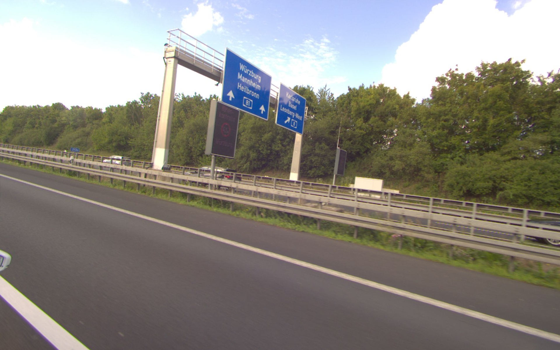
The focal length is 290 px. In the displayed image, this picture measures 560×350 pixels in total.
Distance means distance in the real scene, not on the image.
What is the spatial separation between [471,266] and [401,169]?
22348mm

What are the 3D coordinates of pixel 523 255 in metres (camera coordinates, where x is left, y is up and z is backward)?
(-5.85, -1.68, -6.94)

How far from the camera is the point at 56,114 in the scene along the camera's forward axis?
253 ft

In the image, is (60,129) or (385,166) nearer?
(385,166)

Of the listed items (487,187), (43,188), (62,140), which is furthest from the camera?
(62,140)

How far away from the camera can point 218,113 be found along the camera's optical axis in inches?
537

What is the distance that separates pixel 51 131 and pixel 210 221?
84.1 meters

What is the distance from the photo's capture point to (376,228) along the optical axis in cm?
850

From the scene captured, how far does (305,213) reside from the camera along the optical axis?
9853mm

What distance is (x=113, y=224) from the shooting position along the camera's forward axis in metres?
6.81

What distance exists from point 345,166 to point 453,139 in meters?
10.3

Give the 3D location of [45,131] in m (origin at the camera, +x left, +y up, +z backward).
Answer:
(57.71, 12.04, -70.44)

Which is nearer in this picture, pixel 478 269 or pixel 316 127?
pixel 478 269

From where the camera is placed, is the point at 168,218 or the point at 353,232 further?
the point at 353,232

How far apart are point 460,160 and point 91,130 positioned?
236 feet

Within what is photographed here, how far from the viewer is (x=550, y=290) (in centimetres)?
609

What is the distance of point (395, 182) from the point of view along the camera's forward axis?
96.3 feet

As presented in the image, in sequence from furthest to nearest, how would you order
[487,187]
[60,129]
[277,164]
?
[60,129], [277,164], [487,187]

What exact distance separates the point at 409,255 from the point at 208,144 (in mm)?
9759

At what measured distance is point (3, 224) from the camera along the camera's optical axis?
559cm

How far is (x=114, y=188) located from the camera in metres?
15.4

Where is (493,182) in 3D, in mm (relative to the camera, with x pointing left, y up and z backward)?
(-17771, 60, -24147)

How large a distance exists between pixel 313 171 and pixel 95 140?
48655 millimetres
